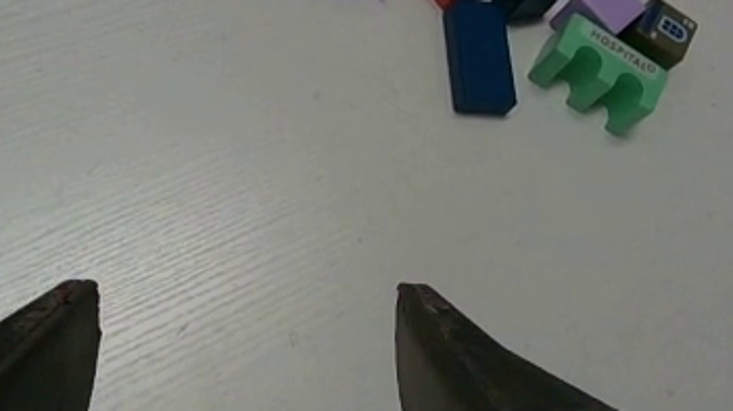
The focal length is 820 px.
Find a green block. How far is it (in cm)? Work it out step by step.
Position in the image: (606, 74)
Edge pixels: (547, 42), (652, 110)
Size in the image = √((652 - 547)² + (110 - 42)²) = 125 px
Physical size ≈ 6.3 cm
Distance = focal length × physical size / size in the image = 820 × 6.3 / 125 = 41.3 cm
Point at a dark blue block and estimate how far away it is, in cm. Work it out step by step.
Position in the image: (477, 23)
Edge pixels: (448, 62), (510, 54)
Size in the image = √((510 - 448)² + (62 - 54)²) = 63 px
Physical size ≈ 3.3 cm
Distance = focal length × physical size / size in the image = 820 × 3.3 / 63 = 43.0 cm
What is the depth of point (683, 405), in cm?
39.3
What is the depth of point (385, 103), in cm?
41.3
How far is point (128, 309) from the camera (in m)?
0.350
